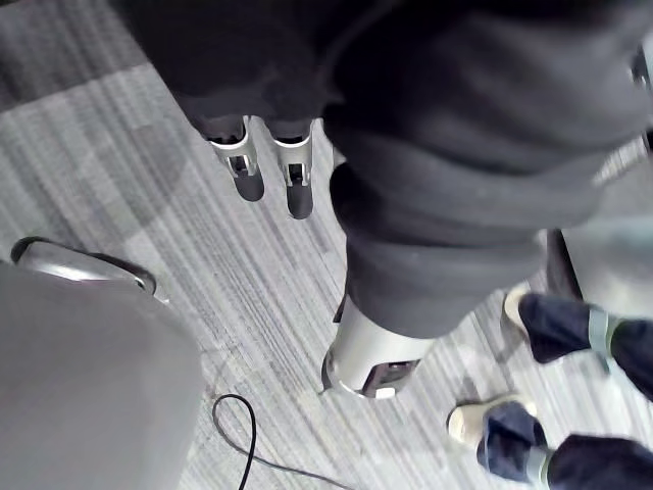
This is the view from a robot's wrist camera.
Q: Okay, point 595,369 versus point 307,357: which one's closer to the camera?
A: point 307,357
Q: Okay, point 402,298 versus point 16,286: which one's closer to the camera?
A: point 402,298
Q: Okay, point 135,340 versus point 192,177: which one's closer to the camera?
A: point 135,340
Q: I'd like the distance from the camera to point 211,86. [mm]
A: 78 mm
